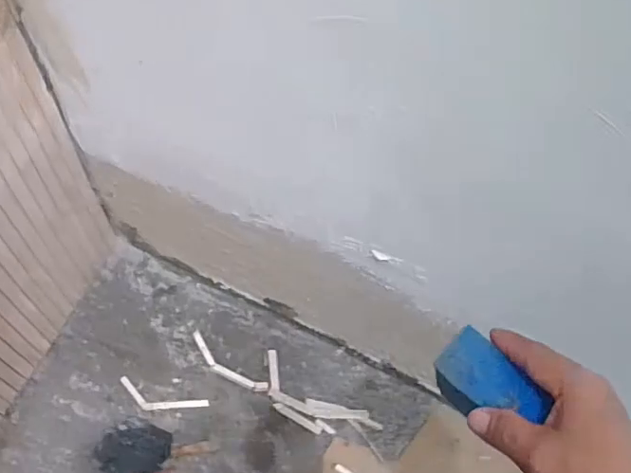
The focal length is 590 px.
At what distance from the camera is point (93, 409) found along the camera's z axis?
785 mm

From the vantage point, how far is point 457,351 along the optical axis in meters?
0.401

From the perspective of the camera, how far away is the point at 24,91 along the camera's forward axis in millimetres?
554

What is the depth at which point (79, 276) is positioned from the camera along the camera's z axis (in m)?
0.827

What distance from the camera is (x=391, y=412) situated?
842 millimetres

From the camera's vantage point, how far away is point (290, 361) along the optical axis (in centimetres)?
86.1

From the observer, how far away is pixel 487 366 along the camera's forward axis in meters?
0.387
